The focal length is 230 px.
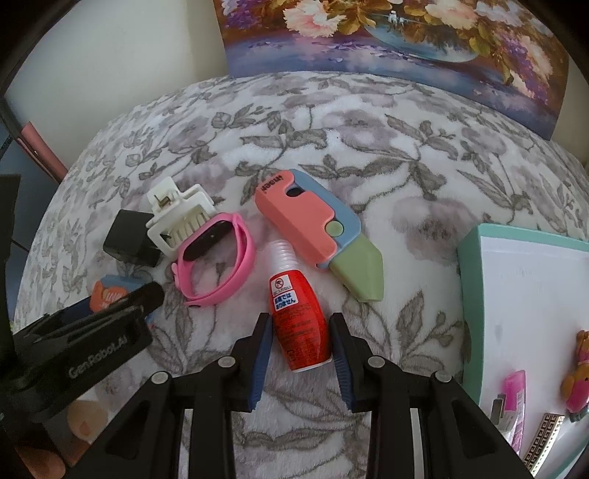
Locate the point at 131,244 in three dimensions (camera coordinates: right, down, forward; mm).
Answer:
(-129, -11, 140)

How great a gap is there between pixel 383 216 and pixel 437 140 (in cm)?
11.9

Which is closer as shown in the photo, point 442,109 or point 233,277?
point 233,277

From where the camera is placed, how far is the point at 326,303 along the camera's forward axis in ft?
0.428

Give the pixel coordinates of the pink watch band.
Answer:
[217, 265]

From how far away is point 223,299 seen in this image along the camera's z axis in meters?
0.138

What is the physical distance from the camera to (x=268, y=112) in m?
0.217

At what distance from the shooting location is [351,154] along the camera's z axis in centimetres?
17.2

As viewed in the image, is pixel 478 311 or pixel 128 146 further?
pixel 128 146

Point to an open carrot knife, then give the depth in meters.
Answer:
(324, 236), 0.126 meters

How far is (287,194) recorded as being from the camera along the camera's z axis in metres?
0.141

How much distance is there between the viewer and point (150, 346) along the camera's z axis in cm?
13.4

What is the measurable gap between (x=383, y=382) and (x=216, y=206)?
0.165 m

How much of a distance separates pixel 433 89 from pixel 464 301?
305 millimetres

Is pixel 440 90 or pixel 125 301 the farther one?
pixel 440 90

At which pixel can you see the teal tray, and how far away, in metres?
(479,243), 0.097 metres

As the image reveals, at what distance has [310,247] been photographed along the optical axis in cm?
12.6

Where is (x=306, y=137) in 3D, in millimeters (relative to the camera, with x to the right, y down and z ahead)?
(8, -113, 188)

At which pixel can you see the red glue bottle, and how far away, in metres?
[299,324], 0.106 metres

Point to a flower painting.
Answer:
(405, 41)

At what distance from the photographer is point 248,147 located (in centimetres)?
19.4

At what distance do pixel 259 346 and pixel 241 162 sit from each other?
162mm
